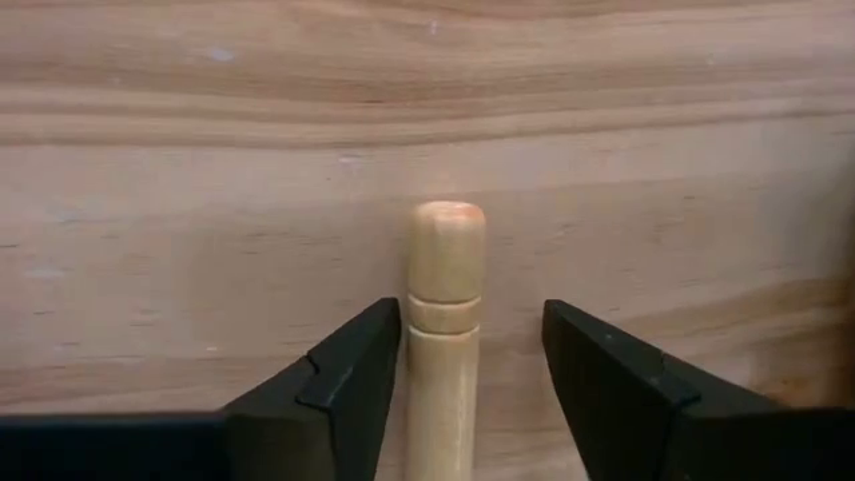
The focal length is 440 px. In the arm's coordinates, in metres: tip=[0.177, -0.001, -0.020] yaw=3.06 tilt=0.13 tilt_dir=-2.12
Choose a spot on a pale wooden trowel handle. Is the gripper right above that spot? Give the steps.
Pale wooden trowel handle: at (445, 333)
Going straight down, the gripper lands at: (478, 314)
Offset right in the picture ≈ -0.009 m
Offset up in the picture ≈ 0.004 m
Picture right, in the arm's axes = (cos(yaw), sin(yaw)) = (cos(3.06), sin(3.06)) = (-0.997, 0.082)
Picture up, in the arm's axes = (-sin(yaw), cos(yaw)) = (-0.082, -0.997)
Move = offset right × picture right + offset up × picture up = -0.009 × (-0.997, 0.082) + 0.004 × (-0.082, -0.997) = (0.009, -0.005) m
New position = tip + move = (0.177, -0.001) + (0.009, -0.005) = (0.186, -0.006) m
Distance to move = √(0.009² + (-0.005)²) = 0.010 m
Lined up (within 0.02 m)? 0.010 < 0.02, so yes
